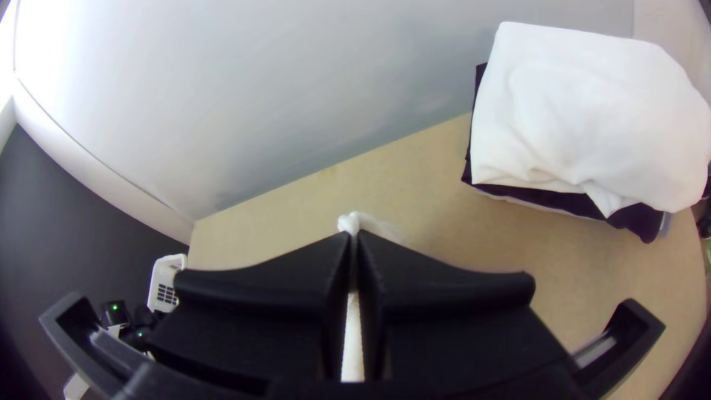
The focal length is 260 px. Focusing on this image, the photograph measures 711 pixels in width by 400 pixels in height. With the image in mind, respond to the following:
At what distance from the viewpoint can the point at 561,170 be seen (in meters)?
0.19

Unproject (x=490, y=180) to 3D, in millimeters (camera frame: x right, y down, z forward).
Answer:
(145, 11, 248)

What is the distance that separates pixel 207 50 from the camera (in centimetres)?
41.8

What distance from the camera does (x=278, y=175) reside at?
2.517 feet

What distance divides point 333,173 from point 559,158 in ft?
1.33

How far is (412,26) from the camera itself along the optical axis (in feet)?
1.33

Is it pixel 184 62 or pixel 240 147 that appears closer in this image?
pixel 184 62

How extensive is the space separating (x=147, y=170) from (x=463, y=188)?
1050 millimetres

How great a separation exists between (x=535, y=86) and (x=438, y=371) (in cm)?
27.7

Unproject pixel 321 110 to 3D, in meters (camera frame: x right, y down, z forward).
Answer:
(-0.078, -0.137, 0.569)

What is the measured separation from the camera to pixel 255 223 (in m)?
0.57

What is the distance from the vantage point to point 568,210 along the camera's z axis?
0.738 ft

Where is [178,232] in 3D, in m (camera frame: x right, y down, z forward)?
(-1.103, 0.388, 1.270)

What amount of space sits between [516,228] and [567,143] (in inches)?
5.58

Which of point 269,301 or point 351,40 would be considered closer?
point 269,301

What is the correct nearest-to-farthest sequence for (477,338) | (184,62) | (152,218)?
(477,338) < (184,62) < (152,218)

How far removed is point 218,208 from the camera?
957mm

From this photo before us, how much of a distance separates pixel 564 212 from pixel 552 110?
146mm

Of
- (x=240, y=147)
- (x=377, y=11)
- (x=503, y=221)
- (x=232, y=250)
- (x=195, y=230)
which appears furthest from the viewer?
(x=195, y=230)

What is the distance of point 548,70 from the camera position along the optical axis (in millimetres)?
199

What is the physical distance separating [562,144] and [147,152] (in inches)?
41.06

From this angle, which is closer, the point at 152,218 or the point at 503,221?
the point at 503,221

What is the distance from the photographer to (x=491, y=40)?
1.350ft
